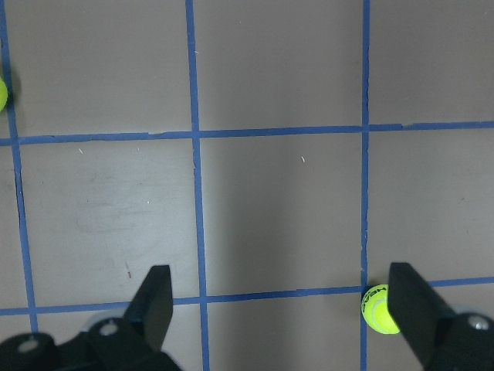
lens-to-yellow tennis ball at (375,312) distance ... 19.4 inches
